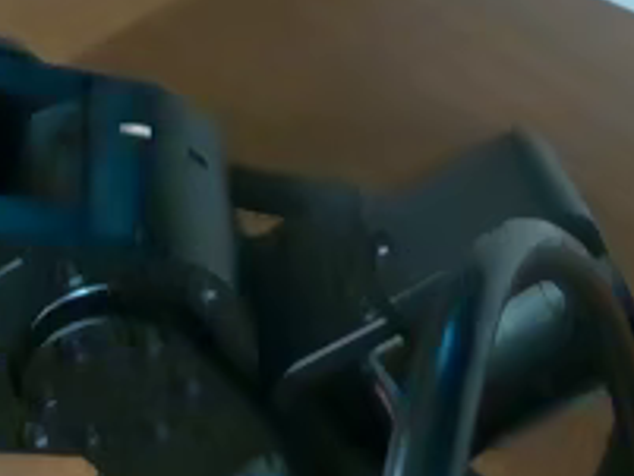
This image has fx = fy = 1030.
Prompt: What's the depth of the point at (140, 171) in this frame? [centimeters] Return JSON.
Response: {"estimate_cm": 21.1}

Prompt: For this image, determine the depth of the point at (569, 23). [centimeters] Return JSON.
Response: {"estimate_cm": 74.2}

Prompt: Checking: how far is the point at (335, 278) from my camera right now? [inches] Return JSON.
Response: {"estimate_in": 9.6}

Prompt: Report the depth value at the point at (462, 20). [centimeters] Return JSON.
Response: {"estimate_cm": 79.2}

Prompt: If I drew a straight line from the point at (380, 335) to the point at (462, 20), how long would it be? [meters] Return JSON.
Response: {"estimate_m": 0.603}

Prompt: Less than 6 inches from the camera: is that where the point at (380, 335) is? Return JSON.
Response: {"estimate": false}

